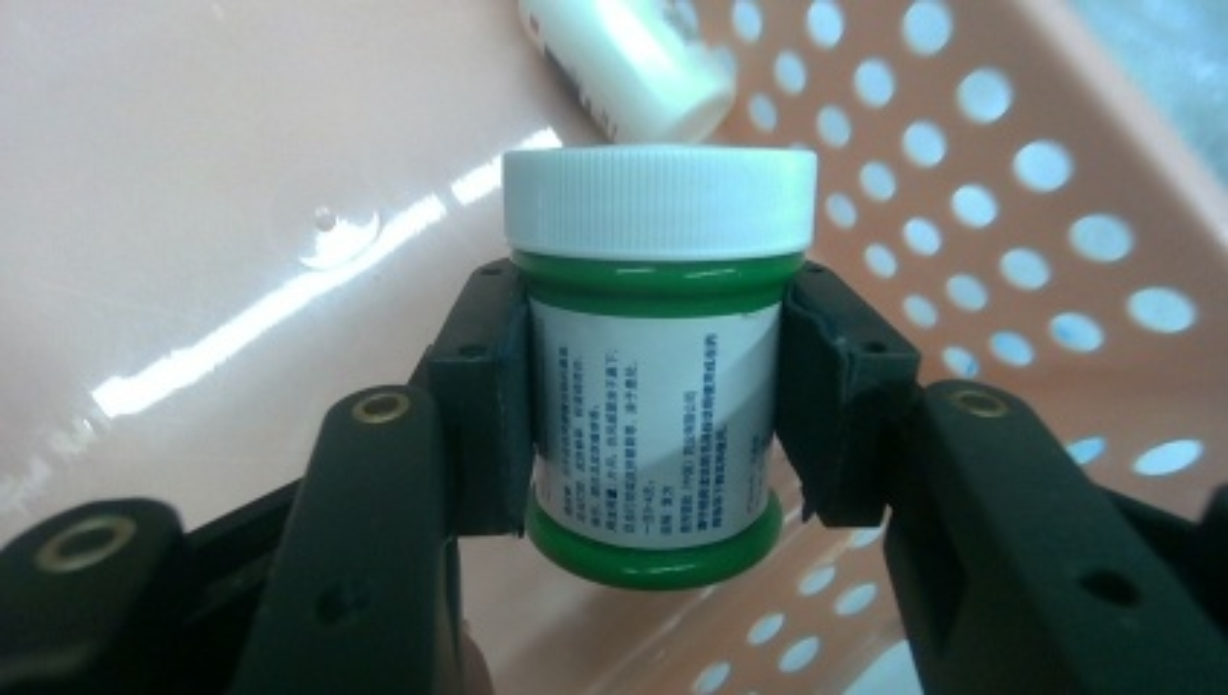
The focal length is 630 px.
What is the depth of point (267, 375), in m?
0.146
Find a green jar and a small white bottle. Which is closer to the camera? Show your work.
Green jar: at (658, 233), depth ≈ 8.1 cm
Small white bottle: at (647, 76), depth ≈ 13.9 cm
Compare the depths: 8.1 < 13.9
Answer: green jar
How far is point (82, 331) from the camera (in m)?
0.142
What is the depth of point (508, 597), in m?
0.145
